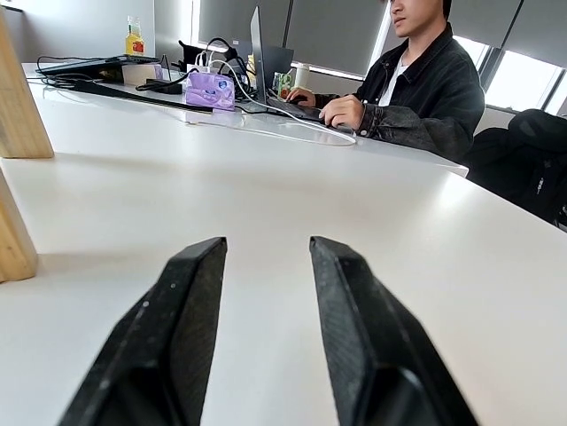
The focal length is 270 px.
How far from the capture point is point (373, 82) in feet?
3.061

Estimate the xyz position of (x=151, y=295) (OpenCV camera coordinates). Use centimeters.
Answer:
(-2.9, 1.5, 6.3)

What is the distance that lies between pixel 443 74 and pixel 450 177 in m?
0.422

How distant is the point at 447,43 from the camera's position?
75.8 centimetres

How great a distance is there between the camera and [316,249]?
9.3cm

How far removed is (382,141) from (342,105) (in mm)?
139

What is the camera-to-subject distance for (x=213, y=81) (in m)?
0.618

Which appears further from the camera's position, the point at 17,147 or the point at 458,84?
the point at 458,84

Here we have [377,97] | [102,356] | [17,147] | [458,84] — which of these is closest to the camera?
[102,356]

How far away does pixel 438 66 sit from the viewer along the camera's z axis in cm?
75.1

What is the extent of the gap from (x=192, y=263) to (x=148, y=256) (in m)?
0.093

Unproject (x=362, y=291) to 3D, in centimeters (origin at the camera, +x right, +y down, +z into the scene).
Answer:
(2.0, 1.5, 6.3)

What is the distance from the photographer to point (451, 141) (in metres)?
0.659

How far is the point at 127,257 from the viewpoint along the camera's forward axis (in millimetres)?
147

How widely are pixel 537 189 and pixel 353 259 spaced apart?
3.850ft

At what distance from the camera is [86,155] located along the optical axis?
0.256 m

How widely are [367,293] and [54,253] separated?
15.8 cm

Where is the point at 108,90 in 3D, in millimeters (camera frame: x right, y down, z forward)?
(-325, -264, 518)

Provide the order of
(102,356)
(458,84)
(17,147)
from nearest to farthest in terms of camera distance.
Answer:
(102,356) < (17,147) < (458,84)

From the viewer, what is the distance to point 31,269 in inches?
4.89

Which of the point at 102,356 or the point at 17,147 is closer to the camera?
the point at 102,356

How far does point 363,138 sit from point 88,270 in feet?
2.303
